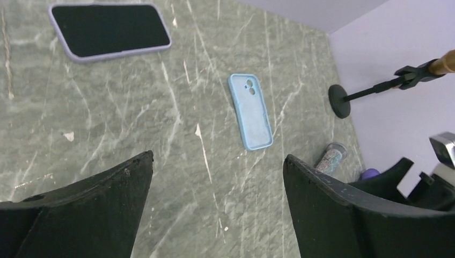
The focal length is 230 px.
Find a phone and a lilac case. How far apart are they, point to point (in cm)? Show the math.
Phone: at (108, 30), depth ≈ 31.5 cm
Lilac case: at (111, 56), depth ≈ 31.2 cm
Offset across the image ≈ 3.6 cm
Depth offset = 31.5 - 31.2 = 0.3 cm
Distance = √(offset across the image² + depth offset²) = √(3.6² + 0.3²) = 3.6 cm
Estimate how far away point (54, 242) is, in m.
0.07
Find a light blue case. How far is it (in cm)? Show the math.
Location: (243, 83)
Edges: (242, 74), (260, 148)
Span in pixels = √((260 - 242)² + (148 - 74)²) = 76 px
Actual span ≈ 15.6 cm
Depth = focal length × actual span / span in pixels = 230 × 15.6 / 76 = 47.2 cm
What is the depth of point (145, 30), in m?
0.35
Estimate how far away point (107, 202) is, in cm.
9.3
